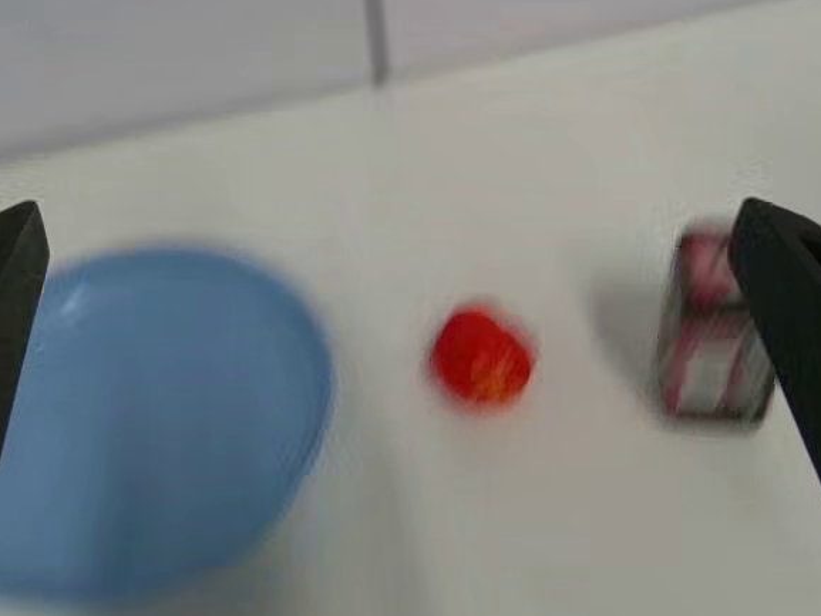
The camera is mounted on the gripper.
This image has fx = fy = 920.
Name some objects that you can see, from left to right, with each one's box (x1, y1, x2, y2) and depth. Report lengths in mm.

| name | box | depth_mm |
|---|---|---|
| red ball | [431, 306, 534, 408] | 393 |
| red can | [656, 225, 774, 421] | 355 |

